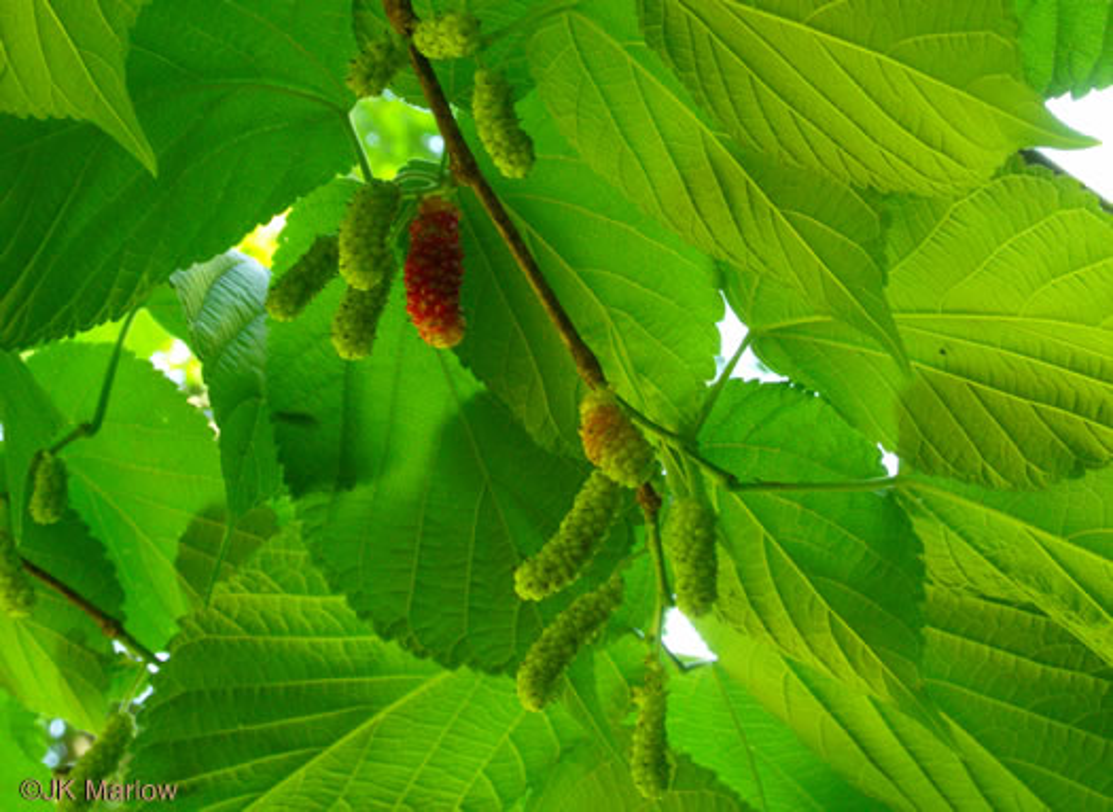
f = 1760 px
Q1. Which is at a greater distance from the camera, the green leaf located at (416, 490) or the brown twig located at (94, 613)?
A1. brown twig

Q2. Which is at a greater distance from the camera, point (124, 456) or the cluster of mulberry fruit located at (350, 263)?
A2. point (124, 456)

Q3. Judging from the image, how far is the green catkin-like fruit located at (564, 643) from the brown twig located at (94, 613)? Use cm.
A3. 14.3

